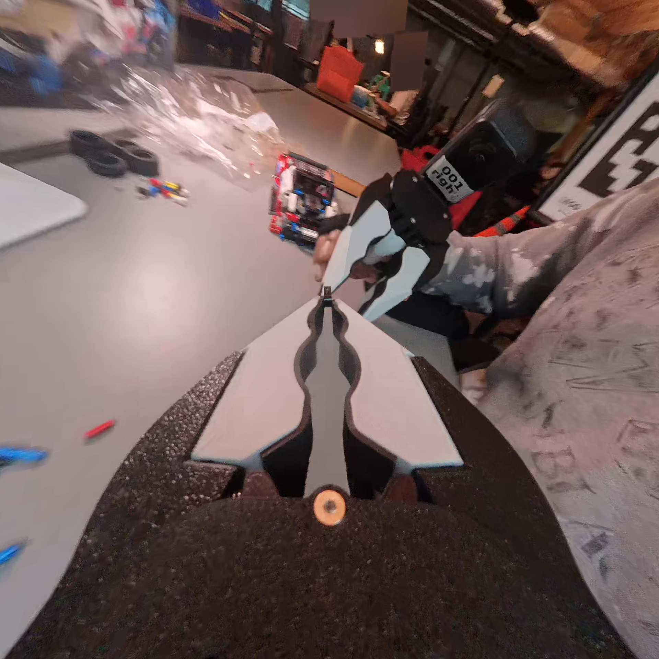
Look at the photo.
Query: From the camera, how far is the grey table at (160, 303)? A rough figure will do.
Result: 27cm
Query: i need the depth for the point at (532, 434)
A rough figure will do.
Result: 24cm
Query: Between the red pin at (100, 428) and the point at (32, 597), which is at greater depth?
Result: the red pin at (100, 428)
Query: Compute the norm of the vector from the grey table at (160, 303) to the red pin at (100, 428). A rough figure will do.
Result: 13cm
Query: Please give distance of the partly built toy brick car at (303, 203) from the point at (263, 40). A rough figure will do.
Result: 457cm
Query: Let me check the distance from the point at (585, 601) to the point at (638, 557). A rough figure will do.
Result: 20cm
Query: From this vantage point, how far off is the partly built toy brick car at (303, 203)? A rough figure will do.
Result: 47cm
